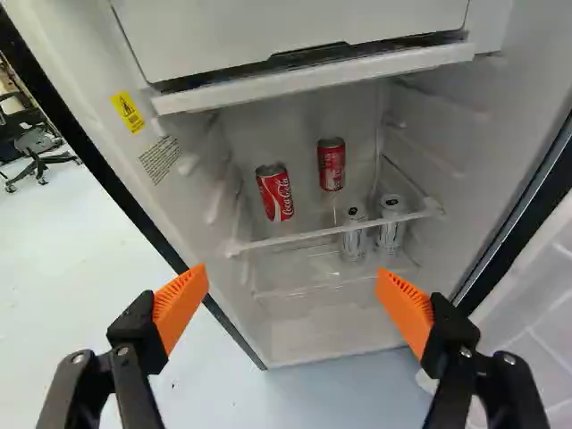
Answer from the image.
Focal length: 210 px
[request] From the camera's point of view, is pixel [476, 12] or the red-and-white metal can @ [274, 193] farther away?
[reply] The red-and-white metal can @ [274, 193]
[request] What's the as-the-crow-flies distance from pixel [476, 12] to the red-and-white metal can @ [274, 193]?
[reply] About 0.328 m
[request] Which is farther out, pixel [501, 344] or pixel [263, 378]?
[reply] Pixel [263, 378]
